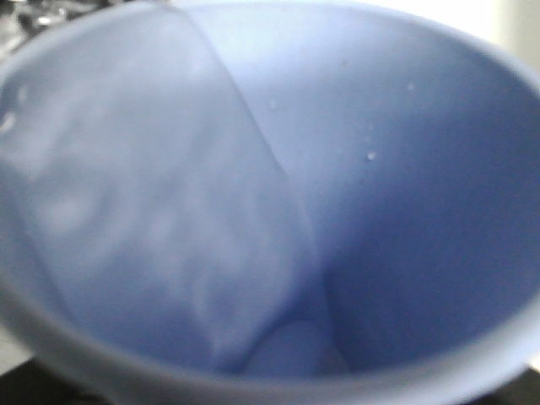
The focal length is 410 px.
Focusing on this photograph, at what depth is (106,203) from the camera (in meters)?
0.116

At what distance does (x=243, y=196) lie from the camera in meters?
0.131

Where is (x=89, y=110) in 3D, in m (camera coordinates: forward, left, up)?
(0.121, 0.054, 0.024)

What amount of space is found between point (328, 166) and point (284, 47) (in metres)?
0.037

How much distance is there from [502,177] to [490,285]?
0.028 metres

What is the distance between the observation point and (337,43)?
11.7 centimetres

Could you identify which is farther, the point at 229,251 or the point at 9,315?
the point at 229,251

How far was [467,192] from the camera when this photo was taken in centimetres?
11.1

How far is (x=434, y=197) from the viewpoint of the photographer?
11.6 centimetres

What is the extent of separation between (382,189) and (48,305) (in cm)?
9.2

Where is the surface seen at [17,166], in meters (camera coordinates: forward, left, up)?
(0.112, 0.069, 0.007)

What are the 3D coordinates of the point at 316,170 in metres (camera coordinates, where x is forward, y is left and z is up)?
(0.129, -0.014, 0.007)

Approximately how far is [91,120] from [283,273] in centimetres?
7.4

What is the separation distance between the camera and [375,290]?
124 millimetres

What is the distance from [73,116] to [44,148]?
12 mm

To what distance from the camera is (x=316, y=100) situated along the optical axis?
12.3cm

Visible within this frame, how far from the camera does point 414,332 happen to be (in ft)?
0.367

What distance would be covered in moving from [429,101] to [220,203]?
0.068m

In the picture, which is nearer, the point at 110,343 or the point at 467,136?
the point at 110,343

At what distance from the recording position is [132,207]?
11.9 cm
